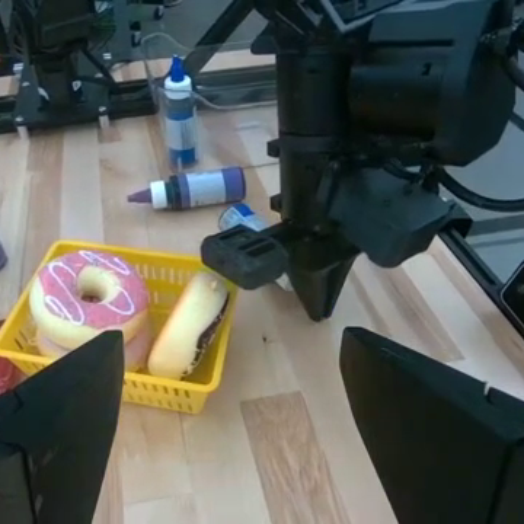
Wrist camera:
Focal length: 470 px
- the pink-iced donut along-axis offset from the jaw tips (cm): 22.4
- the long glazed pastry left/right from fingers (cm): 1.3 to the left
- remaining TCP advance to the long glazed pastry (cm): 17.1
- side offset from the jaws to the pink-iced donut (cm): 8.8 to the left
